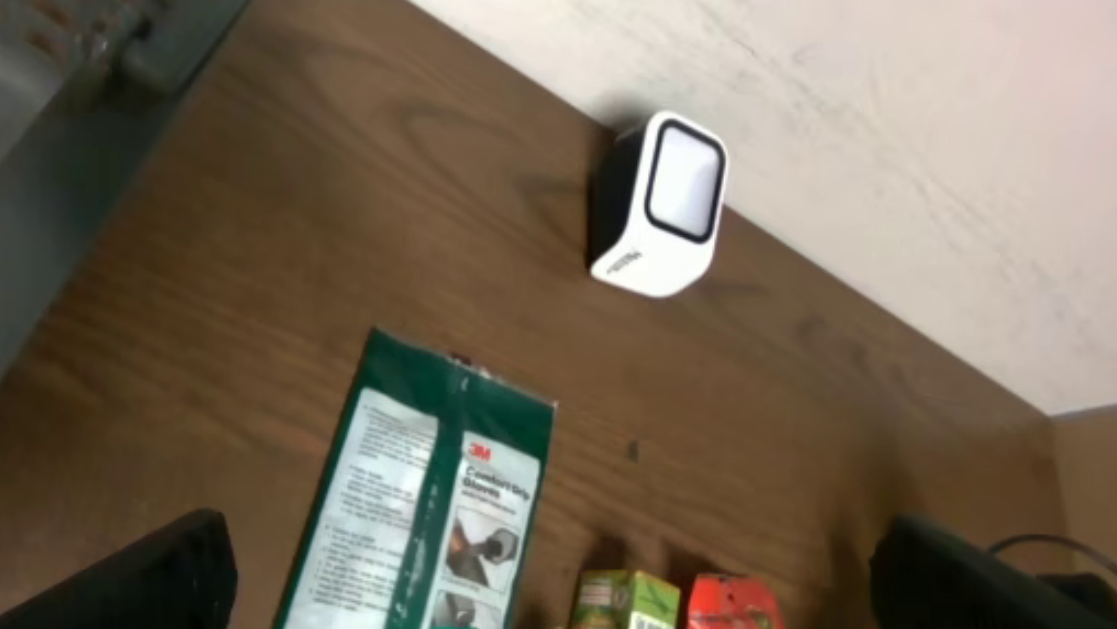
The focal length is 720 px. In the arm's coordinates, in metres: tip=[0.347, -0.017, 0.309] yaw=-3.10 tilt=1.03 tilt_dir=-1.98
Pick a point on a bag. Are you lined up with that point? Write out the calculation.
Bag: at (403, 583)
Going straight down, the gripper lands at: (138, 596)
Gap right in the image ≈ 0.126 m
Gap up in the image ≈ 0.010 m
Image right, in the arm's axes = (cos(yaw), sin(yaw)) = (cos(-3.10), sin(-3.10)) = (-0.999, -0.042)
Image up, in the arm's axes = (-sin(yaw), cos(yaw)) = (0.042, -0.999)
Move = gap right × image right + gap up × image up = 0.126 × (-0.999, -0.042) + 0.010 × (0.042, -0.999) = (-0.125, -0.015) m
New position = tip + move = (0.347, -0.017) + (-0.125, -0.015) = (0.222, -0.032) m
Length of the move = √((-0.125)² + (-0.015)²) = 0.126 m
Lined up (within 0.02 m)? 0.126 ≥ 0.02, so no
